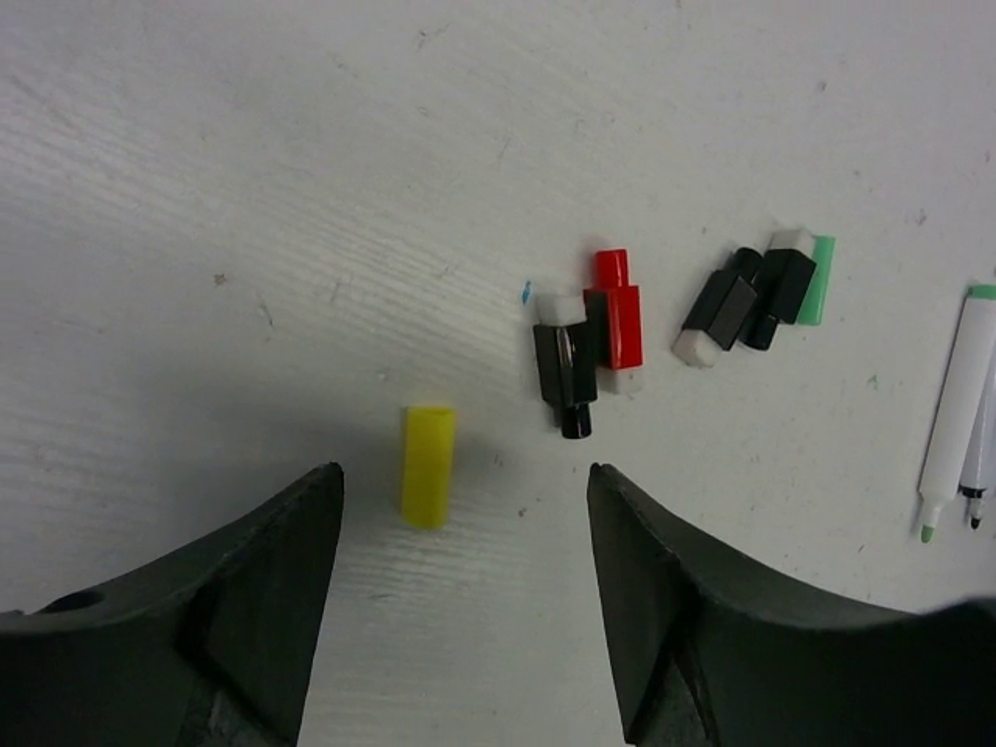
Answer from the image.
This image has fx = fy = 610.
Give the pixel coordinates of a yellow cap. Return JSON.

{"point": [428, 469]}

